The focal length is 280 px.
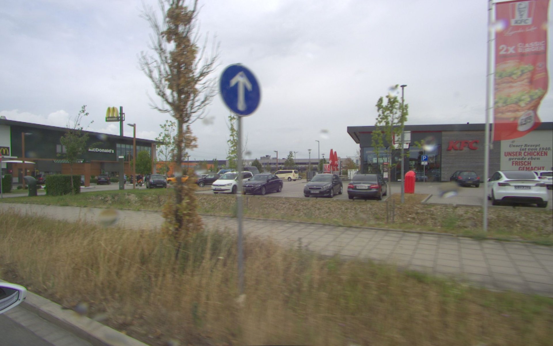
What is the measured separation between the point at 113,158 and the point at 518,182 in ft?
218

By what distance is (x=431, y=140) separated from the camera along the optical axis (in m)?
31.8

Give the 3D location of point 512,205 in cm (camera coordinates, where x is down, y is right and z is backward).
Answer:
(125, 1143, -1373)

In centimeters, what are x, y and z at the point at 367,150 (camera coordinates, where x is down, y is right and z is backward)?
(-318, 1096, -3426)

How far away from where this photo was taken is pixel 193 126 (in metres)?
4.34

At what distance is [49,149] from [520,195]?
62.0m

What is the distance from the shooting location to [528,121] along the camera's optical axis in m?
8.46

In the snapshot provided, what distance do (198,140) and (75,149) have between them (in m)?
19.7

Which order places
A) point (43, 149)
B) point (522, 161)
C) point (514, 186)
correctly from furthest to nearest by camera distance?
1. point (43, 149)
2. point (522, 161)
3. point (514, 186)

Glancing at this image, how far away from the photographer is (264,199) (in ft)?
59.2

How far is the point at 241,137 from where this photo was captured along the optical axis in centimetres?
1406

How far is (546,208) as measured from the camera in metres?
12.2

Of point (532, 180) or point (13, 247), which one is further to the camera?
point (532, 180)

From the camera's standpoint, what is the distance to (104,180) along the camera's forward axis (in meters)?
46.1

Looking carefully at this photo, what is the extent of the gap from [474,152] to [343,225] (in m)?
30.3

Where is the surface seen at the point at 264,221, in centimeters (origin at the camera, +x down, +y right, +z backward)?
(124, -38, -846)

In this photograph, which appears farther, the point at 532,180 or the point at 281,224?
the point at 532,180

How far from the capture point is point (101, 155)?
190 ft

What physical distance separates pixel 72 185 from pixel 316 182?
17.1 meters

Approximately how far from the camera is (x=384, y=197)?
58.2 feet

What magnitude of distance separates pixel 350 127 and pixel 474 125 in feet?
42.2

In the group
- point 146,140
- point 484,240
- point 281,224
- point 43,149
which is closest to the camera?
point 484,240

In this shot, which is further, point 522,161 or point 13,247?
point 522,161
